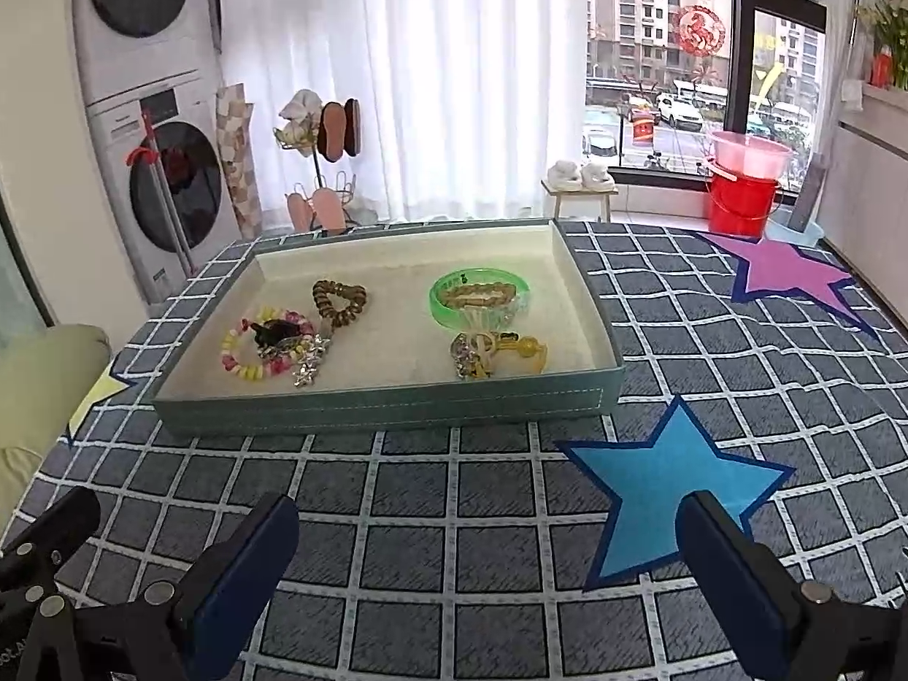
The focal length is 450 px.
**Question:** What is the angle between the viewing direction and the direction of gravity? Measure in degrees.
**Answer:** Approximately 53°.

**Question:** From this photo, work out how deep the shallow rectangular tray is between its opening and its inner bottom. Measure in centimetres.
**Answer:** Approximately 3.1 cm.

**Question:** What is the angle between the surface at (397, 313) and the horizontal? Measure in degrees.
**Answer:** Approximately 1°.

